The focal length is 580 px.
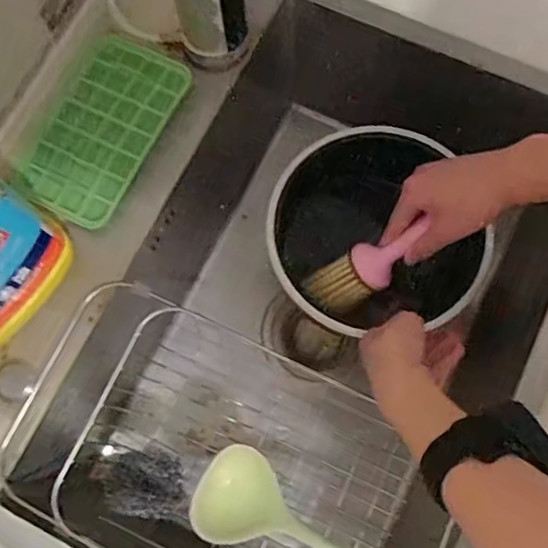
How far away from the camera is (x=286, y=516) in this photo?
50.0 centimetres

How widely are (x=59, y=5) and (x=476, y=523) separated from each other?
0.522 meters

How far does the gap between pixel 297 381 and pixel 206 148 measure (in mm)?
291

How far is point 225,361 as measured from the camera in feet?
2.230

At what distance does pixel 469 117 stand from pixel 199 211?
319 mm

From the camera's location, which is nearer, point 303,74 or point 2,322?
point 2,322

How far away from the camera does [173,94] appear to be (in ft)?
1.804

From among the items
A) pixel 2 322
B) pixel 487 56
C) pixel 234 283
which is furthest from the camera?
pixel 234 283

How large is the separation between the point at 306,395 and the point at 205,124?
318 mm

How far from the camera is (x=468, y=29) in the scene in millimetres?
644

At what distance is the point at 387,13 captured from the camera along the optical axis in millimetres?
572

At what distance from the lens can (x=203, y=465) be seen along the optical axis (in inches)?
25.15

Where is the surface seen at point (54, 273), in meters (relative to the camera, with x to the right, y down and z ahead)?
(-0.185, 0.000, 0.488)

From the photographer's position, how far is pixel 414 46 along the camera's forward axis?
57.7 cm

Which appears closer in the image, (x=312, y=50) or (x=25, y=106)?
(x=25, y=106)

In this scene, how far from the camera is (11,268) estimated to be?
0.428 metres

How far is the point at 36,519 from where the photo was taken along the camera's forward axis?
0.474m

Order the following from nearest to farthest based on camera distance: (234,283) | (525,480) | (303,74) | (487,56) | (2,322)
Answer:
1. (525,480)
2. (2,322)
3. (487,56)
4. (303,74)
5. (234,283)

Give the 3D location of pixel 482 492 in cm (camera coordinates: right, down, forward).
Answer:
(12.3, 12.9, 34.1)

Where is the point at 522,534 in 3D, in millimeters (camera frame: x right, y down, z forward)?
(138, 145, 321)

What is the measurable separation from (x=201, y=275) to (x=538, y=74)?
1.388ft

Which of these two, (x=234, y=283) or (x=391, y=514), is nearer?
(x=391, y=514)

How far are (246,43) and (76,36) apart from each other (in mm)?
160
